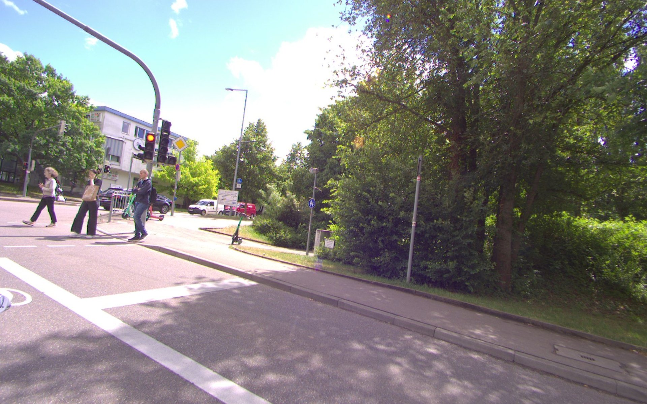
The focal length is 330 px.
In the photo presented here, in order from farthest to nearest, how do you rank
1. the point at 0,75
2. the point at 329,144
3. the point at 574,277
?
the point at 0,75 → the point at 329,144 → the point at 574,277

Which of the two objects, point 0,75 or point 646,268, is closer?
point 646,268

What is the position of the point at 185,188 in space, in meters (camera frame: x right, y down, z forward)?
(-19.48, -2.99, 46.32)

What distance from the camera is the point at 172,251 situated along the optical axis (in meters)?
8.04

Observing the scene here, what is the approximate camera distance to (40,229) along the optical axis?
9.29 metres

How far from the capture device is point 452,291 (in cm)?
831

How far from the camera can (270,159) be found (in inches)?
1152

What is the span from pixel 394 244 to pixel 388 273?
31.1 inches

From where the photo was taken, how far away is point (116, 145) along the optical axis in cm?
3986

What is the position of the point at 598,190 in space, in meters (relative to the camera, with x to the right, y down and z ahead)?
(7.96, -0.58, 9.69)

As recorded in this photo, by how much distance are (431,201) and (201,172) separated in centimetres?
4411

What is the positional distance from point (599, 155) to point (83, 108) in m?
40.4

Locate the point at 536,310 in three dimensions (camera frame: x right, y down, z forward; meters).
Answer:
(4.66, 2.12, 7.33)

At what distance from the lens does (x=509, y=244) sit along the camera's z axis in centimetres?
900

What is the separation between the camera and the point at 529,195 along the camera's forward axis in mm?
10474

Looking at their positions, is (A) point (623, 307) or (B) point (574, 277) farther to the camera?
(B) point (574, 277)

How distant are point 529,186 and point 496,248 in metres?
1.96

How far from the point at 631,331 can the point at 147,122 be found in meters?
49.5

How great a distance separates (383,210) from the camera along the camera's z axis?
915 cm

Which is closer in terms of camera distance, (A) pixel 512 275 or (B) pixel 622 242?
(A) pixel 512 275

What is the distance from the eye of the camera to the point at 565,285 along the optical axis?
9.76 meters

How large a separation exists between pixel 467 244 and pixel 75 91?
36.7 meters

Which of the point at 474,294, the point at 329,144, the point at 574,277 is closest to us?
the point at 474,294
